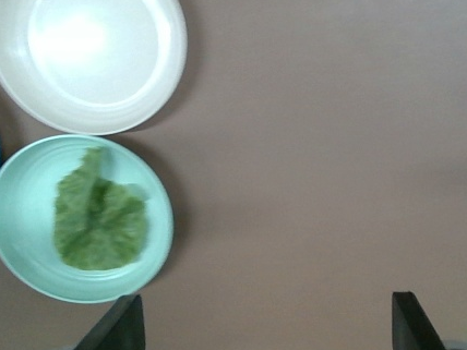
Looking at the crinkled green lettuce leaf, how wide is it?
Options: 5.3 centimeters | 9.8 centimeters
9.8 centimeters
